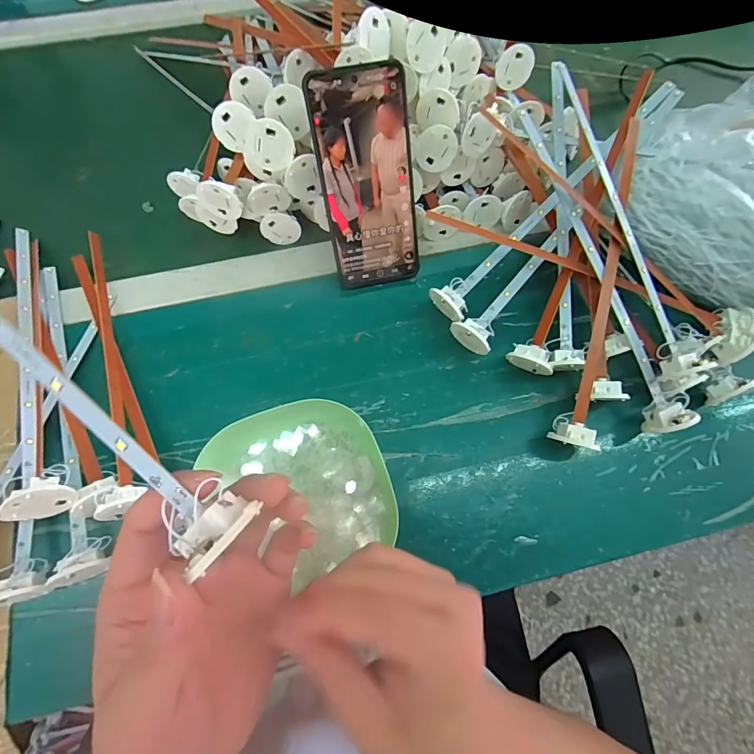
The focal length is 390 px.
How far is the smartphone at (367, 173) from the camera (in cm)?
32.9
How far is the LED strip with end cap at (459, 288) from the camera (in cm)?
35.5
